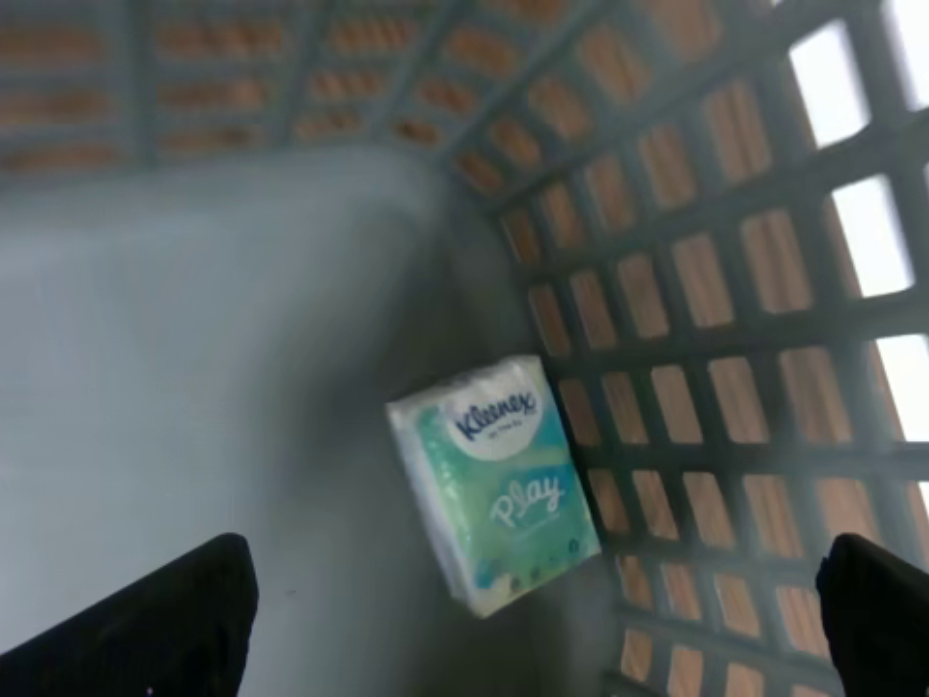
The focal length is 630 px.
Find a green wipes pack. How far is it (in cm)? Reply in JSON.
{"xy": [479, 426], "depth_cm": 20.2}
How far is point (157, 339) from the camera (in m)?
0.181
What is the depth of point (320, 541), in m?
0.201
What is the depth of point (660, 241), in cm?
18.1
